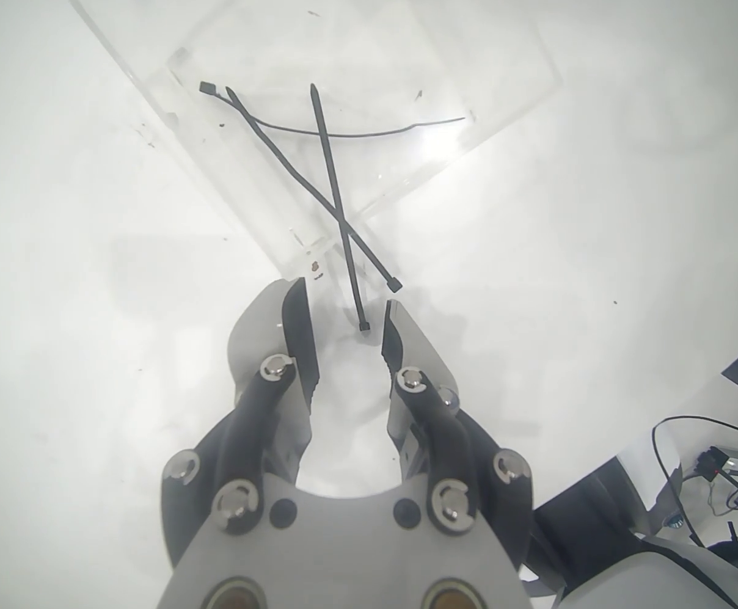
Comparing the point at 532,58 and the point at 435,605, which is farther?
the point at 532,58

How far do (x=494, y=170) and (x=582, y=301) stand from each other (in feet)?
0.257

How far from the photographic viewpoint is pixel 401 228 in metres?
0.128

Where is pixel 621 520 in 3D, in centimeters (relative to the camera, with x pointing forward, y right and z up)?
(62.3, 57.1, -48.5)

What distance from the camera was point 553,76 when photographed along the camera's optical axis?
116 mm

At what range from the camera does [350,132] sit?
4.55 inches

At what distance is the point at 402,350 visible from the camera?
0.106 metres

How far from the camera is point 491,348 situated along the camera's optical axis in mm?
149

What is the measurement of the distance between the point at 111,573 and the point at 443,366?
0.294m

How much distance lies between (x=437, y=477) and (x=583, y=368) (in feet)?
0.444

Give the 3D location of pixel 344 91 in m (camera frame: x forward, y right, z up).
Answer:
(0.111, -0.009, 0.082)

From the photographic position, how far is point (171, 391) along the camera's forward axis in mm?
141

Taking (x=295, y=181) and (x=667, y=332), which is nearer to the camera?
(x=295, y=181)

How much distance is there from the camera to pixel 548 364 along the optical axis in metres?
0.155

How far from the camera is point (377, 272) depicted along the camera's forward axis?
0.133 metres

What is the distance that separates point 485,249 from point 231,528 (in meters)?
0.132

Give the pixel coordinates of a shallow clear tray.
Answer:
(509, 68)
